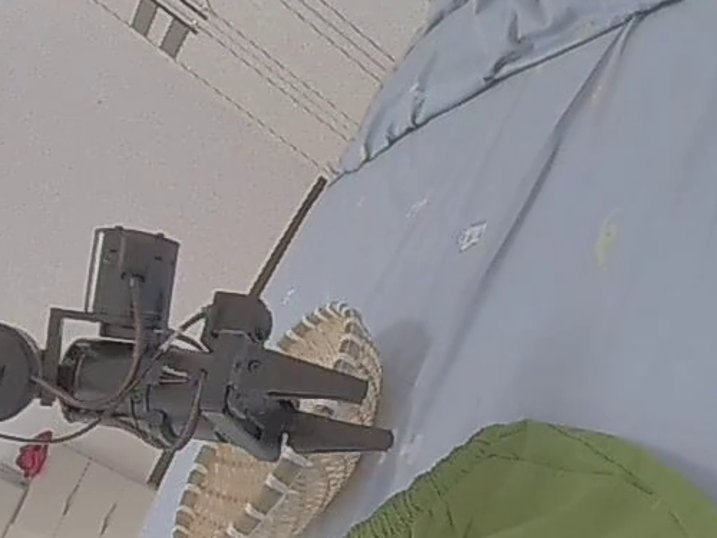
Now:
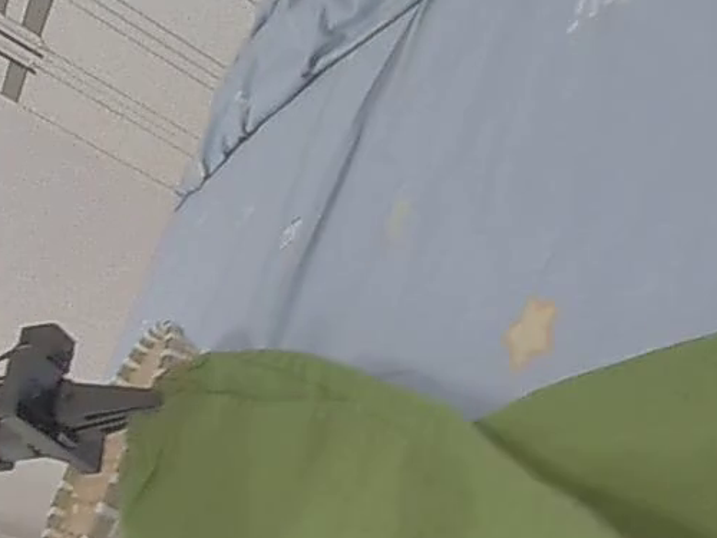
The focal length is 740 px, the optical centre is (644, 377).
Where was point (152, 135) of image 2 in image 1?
[303, 110]
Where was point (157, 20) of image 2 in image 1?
[326, 1]
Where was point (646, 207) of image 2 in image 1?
out of view
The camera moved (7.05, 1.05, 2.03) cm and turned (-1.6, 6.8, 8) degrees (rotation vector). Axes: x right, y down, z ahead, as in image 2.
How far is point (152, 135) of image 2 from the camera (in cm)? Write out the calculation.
Match in image 1: (303, 110)
Lens distortion: too large to triangulate
Depth ≈ 194.9 cm
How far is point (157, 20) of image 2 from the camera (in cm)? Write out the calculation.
Match in image 1: (326, 1)
Lens distortion: too large to triangulate
Depth ≈ 149.4 cm
